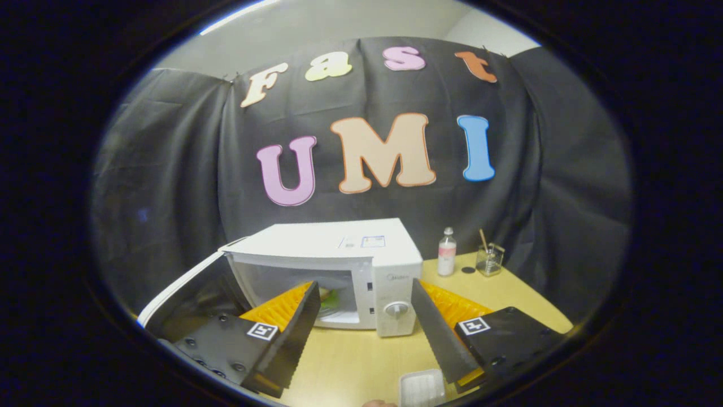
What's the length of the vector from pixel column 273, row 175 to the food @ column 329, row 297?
~600 millimetres
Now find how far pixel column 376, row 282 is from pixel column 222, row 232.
~945 millimetres
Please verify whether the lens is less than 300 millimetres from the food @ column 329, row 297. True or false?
False
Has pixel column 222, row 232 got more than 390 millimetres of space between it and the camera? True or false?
True
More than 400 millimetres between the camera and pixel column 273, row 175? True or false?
True
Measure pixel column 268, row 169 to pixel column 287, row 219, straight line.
~268 millimetres
